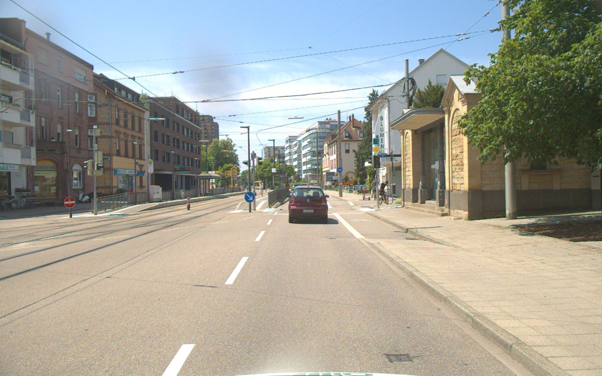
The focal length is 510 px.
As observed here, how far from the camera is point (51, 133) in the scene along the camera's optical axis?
154ft

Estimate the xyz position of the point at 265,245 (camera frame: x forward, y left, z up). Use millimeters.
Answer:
(12283, 980, -1406)

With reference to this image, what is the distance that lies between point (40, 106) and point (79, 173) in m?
9.86

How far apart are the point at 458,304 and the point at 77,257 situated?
8542 millimetres

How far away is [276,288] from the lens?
7.30m

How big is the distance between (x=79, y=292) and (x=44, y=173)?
4195 centimetres

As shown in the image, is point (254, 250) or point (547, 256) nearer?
point (547, 256)

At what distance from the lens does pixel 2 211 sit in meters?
36.8

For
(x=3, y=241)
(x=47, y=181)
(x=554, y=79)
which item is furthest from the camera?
(x=47, y=181)

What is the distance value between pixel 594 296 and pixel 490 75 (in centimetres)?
831

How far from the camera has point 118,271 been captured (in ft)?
30.1

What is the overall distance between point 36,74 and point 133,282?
43.2 meters

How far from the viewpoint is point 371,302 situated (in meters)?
6.54

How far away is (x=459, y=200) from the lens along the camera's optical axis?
20.0 m

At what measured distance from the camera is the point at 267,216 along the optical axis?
77.2 feet

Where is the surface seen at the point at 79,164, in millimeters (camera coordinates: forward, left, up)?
(52837, 23629, 2075)

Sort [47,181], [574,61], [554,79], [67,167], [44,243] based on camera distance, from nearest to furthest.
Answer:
[574,61] → [554,79] → [44,243] → [47,181] → [67,167]

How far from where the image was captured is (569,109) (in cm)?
1304

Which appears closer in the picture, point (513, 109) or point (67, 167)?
point (513, 109)

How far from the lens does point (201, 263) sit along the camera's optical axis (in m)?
9.76

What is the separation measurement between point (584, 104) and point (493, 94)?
237 cm

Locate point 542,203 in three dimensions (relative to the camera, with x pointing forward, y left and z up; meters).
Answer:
(18.87, -8.82, -0.66)

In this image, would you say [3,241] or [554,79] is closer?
[554,79]
